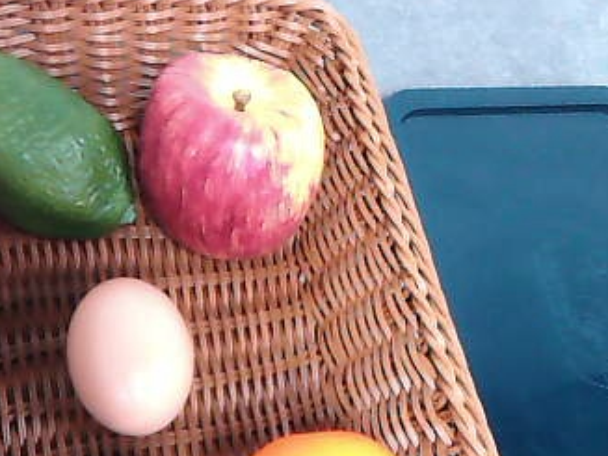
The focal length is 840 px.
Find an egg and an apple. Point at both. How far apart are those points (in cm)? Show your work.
Egg: pixel (131, 358), depth ≈ 28.9 cm
Apple: pixel (231, 162), depth ≈ 29.9 cm
Offset in the image plane ≈ 7.7 cm
Depth offset = 29.9 - 28.9 = 1.0 cm
Straight-line distance = sqrt(offset in the image plane^2 + depth offset^2) = sqrt(7.7^2 + 1.0^2) = 7.8 cm
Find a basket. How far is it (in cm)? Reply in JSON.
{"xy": [326, 334], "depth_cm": 35.4}
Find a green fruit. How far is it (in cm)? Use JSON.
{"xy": [8, 129], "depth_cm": 29.3}
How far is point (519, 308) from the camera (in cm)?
40.7
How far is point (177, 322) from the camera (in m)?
0.304
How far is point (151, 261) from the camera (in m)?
0.349
